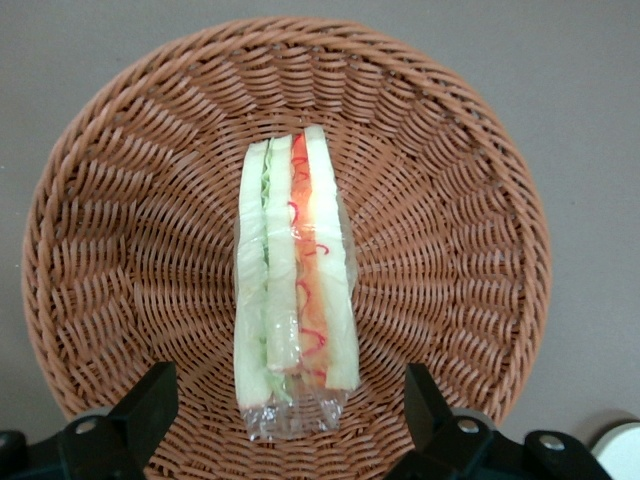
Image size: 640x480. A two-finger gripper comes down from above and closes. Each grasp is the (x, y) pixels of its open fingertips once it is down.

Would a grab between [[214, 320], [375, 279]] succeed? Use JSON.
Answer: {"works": true}

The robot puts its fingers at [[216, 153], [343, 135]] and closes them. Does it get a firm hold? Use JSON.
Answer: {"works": false, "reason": "slips"}

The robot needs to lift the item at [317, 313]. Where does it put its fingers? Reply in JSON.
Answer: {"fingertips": [[211, 277], [373, 248]]}

